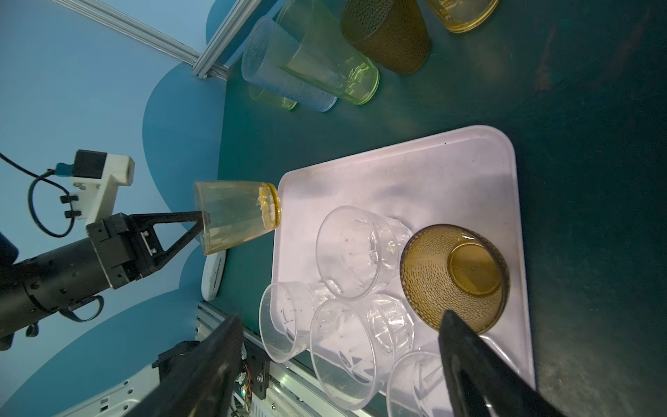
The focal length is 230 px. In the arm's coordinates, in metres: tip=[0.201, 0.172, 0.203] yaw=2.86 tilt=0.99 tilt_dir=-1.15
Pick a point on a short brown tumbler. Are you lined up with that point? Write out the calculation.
Short brown tumbler: pixel (383, 26)
Going straight down, the gripper lands at: (470, 280)
Offset right in the picture ≈ -0.026 m
Offset up in the picture ≈ 0.227 m
Picture right, in the arm's axes = (cos(yaw), sin(yaw)) = (cos(2.86), sin(2.86)) = (-0.961, 0.278)
Picture up, in the arm's axes = (-sin(yaw), cos(yaw)) = (-0.278, -0.961)
Move = offset right × picture right + offset up × picture up = -0.026 × (-0.961, 0.278) + 0.227 × (-0.278, -0.961) = (-0.038, -0.225) m
Target = tip + move = (0.201, 0.172) + (-0.038, -0.225) = (0.163, -0.053) m
Distance to move = √((-0.038)² + (-0.225)²) = 0.228 m
Lined up (within 0.02 m)? 0.228 ≥ 0.02, so no
